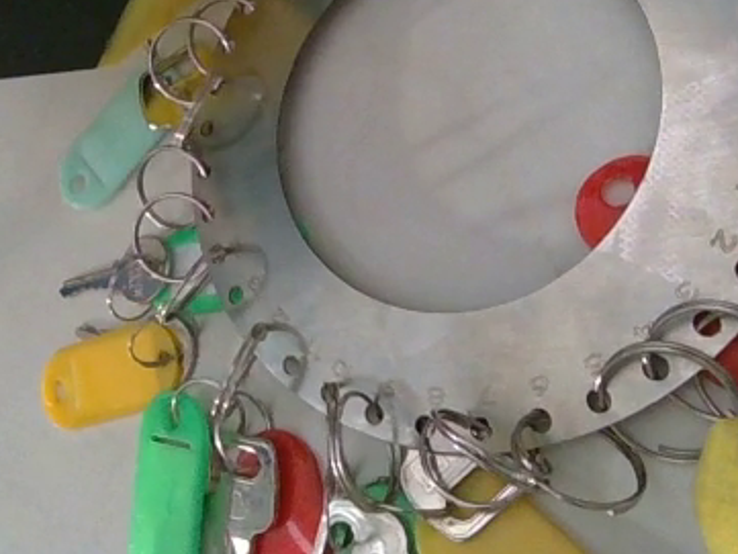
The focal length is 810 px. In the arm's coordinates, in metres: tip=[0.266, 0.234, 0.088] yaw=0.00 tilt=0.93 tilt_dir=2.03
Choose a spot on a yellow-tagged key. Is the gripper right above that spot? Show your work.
Yellow-tagged key: at (101, 379)
Going straight down, the gripper lands at: (496, 450)
Offset right in the image ≈ -0.103 m
Offset up in the image ≈ 0.017 m
Image right, in the arm's axes = (cos(yaw), sin(yaw)) = (cos(0.00), sin(0.00)) = (1.000, 0.000)
Image up, in the arm's axes = (-sin(yaw), cos(yaw)) = (0.000, 1.000)
Move = offset right × image right + offset up × image up = -0.103 × (1.000, 0.000) + 0.017 × (0.000, 1.000) = (-0.103, 0.017) m
Target = tip + move = (0.266, 0.234) + (-0.103, 0.017) = (0.163, 0.251) m
Length of the move = √((-0.103)² + 0.017²) = 0.104 m
Lined up (within 0.02 m)? 0.104 ≥ 0.02, so no
